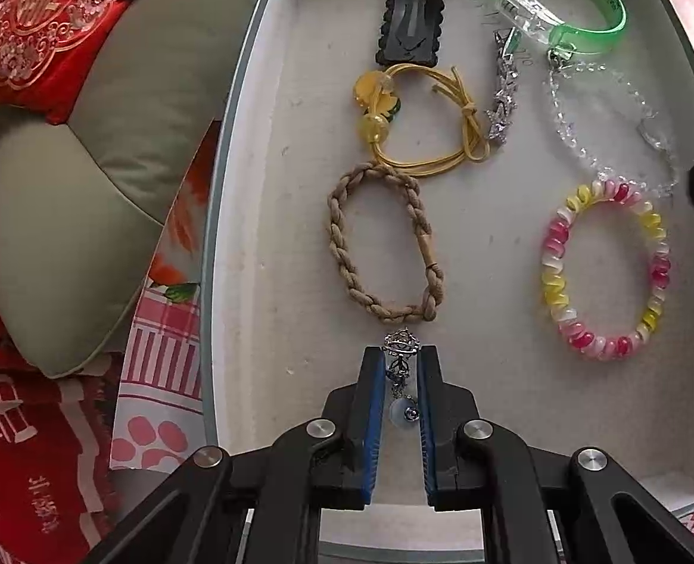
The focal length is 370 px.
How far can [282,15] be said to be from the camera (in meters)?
0.15

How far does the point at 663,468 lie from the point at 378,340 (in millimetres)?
155

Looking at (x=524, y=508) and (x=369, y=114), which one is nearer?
(x=524, y=508)

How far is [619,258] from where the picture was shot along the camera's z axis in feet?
0.40

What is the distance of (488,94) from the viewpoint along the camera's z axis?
0.447ft

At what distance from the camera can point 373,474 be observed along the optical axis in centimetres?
7.5

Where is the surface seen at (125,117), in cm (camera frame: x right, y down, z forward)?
(-24.9, -17.1, 32.1)

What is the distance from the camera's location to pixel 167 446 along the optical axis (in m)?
0.15

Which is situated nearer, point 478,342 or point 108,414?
point 478,342

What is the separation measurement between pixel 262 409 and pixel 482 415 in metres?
0.09

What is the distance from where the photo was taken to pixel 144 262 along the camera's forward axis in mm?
349

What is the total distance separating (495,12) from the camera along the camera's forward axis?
5.41 inches

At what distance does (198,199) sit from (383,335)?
0.10 metres

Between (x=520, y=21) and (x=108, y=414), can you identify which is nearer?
(x=520, y=21)

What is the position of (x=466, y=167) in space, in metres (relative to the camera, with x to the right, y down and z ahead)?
(0.047, -0.046, 0.137)

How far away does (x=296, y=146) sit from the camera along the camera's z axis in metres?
0.15

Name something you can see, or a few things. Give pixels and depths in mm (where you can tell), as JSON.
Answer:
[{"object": "yellow hair tie", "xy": [416, 119]}, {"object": "shallow white-lined box", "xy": [255, 165], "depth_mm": 149}, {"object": "braided tan band", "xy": [383, 250]}, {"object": "red cushion", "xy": [58, 12]}, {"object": "blue eye bead", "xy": [400, 411], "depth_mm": 128}, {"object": "black hair clip", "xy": [411, 12], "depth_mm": 142}]

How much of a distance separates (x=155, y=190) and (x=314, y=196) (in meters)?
0.26
